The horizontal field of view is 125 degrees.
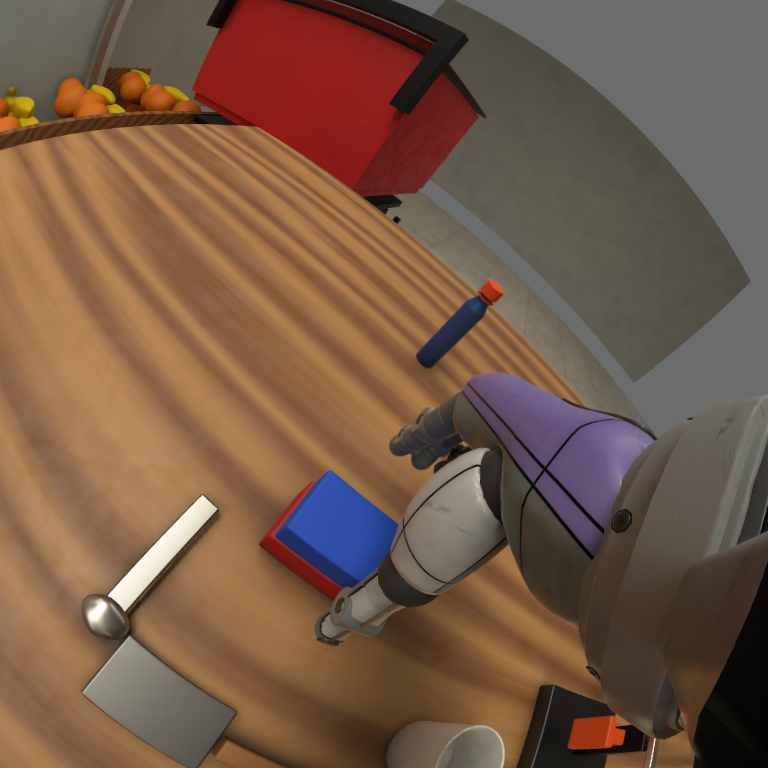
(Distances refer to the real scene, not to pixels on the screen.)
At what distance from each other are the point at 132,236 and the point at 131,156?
228 mm

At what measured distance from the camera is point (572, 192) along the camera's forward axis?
4.743 meters

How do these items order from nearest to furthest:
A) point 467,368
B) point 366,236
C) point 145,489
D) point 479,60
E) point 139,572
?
1. point 139,572
2. point 145,489
3. point 467,368
4. point 366,236
5. point 479,60

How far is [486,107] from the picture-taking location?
4.527 metres

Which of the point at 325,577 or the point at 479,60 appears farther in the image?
the point at 479,60

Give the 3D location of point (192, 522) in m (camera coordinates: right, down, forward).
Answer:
(-0.115, 0.083, 0.178)

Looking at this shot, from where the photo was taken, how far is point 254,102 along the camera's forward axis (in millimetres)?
889

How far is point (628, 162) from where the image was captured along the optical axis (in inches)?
158.20

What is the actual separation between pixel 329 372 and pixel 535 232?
6319 millimetres

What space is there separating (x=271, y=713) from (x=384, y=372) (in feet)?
1.062

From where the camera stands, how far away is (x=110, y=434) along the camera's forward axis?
0.180 meters

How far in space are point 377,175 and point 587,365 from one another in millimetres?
4002

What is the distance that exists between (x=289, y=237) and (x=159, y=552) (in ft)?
1.322

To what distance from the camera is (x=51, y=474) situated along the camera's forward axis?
0.462 feet

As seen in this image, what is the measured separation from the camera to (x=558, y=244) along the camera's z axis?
531.3cm

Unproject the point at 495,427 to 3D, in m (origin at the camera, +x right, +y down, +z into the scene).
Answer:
(0.031, 0.012, 0.095)

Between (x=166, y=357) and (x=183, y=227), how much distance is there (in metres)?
0.193

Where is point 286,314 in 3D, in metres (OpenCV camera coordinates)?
(-0.099, -0.071, 0.343)

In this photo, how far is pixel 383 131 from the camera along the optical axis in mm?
826

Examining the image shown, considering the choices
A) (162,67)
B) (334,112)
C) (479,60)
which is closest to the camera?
(334,112)

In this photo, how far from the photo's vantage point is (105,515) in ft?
0.499

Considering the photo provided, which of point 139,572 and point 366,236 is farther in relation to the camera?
point 366,236

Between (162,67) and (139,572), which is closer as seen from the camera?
(139,572)
